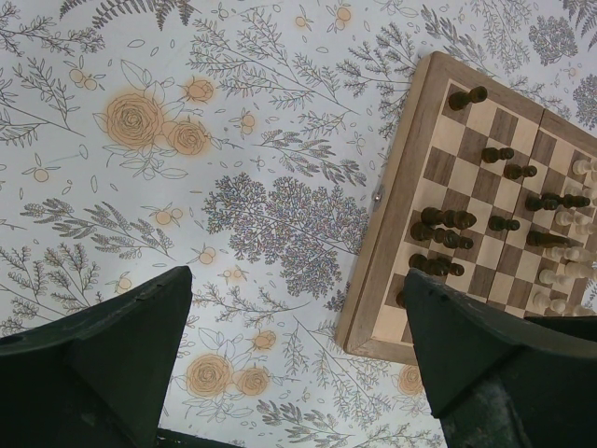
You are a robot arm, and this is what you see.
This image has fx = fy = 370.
Which way should the gripper move sideways to line up with the board seen at x=436, y=168, left or right? -> Right.
Seen in this image, does the pale pawn seen at x=548, y=277 lie right or left of the gripper? -> Right.
As seen in the frame, should the board seen at x=436, y=168 be carried up or down to reach the pale pawn seen at x=548, y=277? -> Down.
